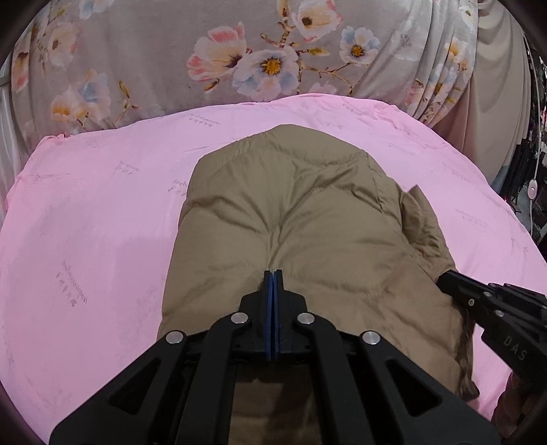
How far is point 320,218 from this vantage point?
0.152m

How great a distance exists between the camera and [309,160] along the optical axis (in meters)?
0.182

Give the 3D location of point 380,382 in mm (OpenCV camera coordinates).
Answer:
(32, 47, 43)

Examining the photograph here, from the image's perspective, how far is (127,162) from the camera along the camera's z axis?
38.5cm

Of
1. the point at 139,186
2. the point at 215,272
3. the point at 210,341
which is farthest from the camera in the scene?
the point at 139,186

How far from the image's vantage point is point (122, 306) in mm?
174

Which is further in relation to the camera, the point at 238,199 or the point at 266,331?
the point at 238,199

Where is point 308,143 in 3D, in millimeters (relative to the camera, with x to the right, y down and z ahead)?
(34, -77, 194)

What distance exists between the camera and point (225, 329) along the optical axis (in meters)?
0.068

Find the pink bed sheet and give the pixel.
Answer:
(85, 212)

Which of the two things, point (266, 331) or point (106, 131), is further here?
point (106, 131)

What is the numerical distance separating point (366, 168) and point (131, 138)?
58.3 cm

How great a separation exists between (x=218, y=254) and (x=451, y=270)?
0.186 meters

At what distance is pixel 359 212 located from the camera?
154mm

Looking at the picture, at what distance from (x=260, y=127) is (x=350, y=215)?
0.409 meters

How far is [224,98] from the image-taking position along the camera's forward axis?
58.2cm

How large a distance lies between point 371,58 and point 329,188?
71.4 cm

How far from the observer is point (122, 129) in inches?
19.19
